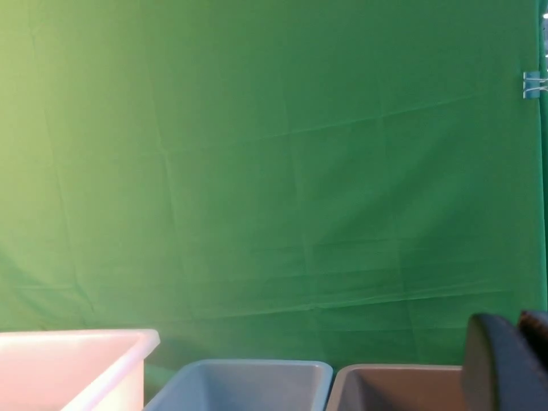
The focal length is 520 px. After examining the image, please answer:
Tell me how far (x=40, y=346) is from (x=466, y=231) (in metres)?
0.66

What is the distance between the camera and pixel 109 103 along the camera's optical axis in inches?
29.69

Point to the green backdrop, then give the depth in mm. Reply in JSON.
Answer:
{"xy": [259, 171], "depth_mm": 716}

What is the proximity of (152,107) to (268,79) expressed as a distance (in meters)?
0.17

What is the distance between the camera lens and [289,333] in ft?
2.49

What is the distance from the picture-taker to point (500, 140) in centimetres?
61.4

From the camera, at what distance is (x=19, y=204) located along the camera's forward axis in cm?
83.1

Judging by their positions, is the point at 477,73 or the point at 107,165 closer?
the point at 477,73

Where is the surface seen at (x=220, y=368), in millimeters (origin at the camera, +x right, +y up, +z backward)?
(-80, -248, -795)

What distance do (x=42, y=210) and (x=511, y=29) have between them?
700 mm

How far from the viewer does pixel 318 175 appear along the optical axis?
0.69 meters

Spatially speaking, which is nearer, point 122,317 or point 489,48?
point 489,48

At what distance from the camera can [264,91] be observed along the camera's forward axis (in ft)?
2.26

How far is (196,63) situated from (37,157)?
290 mm

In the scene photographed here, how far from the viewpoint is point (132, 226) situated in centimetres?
79.0

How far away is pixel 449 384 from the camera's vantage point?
691 millimetres

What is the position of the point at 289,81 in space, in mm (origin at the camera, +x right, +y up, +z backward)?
(21, 161, -677)
